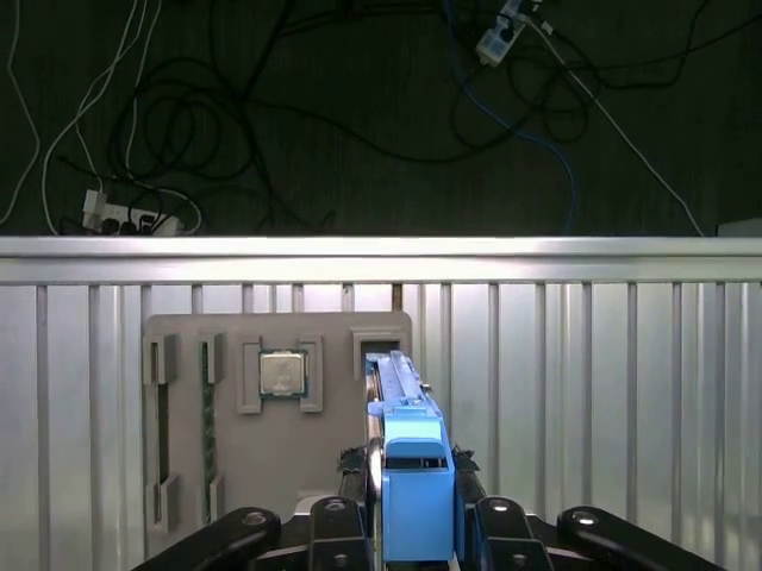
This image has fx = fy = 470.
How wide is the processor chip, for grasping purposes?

3.2 centimeters.

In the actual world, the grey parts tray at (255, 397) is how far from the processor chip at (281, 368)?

3.1 centimeters.

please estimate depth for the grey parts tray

35.5 centimeters.

